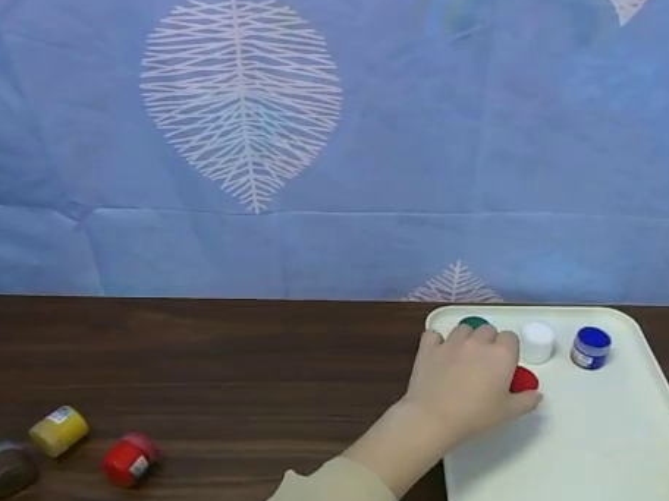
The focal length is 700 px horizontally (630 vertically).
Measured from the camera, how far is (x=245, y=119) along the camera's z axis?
1.966ft

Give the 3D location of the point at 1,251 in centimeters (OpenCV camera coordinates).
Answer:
(-33.7, 0.0, 73.3)

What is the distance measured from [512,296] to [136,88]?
440 mm

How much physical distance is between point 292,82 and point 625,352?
1.408 ft

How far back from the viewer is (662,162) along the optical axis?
608mm

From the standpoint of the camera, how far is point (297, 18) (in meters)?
0.537

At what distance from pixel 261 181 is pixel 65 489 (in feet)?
1.061

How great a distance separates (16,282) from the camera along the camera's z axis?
773 millimetres

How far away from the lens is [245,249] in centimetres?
72.0

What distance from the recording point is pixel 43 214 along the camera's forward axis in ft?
2.256

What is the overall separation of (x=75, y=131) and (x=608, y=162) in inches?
18.43

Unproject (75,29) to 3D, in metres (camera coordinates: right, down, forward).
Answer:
(-0.197, -0.187, 0.536)

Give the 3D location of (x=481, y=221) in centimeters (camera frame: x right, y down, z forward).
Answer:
(14.4, -3.2, 68.0)

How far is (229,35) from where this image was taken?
543 mm

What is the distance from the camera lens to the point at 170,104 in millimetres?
589

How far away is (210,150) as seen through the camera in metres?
0.621
